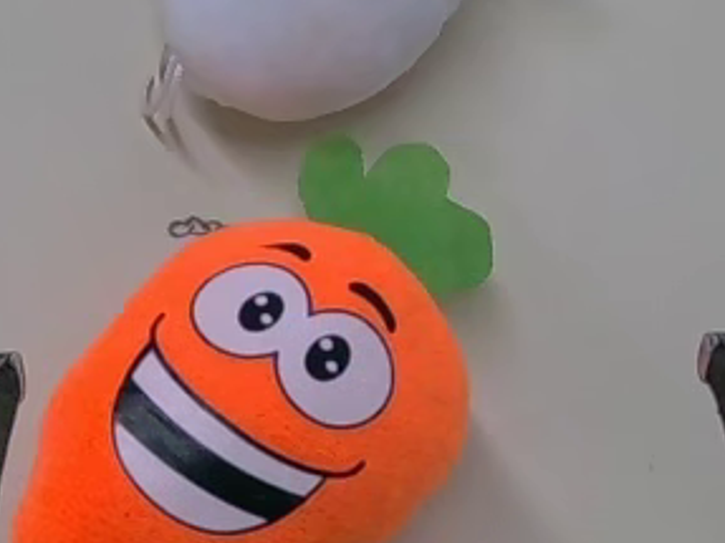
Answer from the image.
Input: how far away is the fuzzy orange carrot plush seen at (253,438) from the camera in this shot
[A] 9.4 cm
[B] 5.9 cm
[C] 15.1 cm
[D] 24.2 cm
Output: C
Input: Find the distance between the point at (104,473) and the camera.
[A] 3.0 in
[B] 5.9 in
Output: B
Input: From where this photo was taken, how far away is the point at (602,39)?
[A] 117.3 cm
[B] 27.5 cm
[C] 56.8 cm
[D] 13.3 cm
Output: B
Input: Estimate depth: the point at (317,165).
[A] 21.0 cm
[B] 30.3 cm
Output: A
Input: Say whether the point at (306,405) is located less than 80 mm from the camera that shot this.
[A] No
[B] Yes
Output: A
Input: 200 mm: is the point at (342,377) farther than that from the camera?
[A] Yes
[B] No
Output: B
